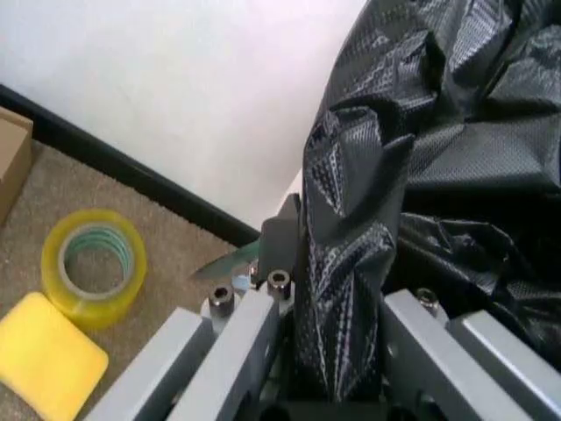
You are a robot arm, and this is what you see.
camera to pixel x=209, y=107 distance pls
No need to be exact.
about 40 cm

Determine whether the garbage bag at x=351, y=264 is located at a distance greater than 5 cm from the camera. Answer yes or no.
yes

Of the two, the yellow tape roll at x=92, y=267 and pixel x=163, y=335, which is closest to the camera?
pixel x=163, y=335

ok so pixel x=24, y=45 and pixel x=223, y=388, which one is further away from the camera in this shot
pixel x=24, y=45

Not the pixel distance, the real one: how far is the yellow tape roll at x=92, y=267 from the garbage bag at x=351, y=264? No need to be exact.
about 43 cm

Camera distance of pixel x=78, y=160? No need to be exact.
about 45 cm

How far back from the lens is pixel x=447, y=371? No need to be exact.
about 6 cm

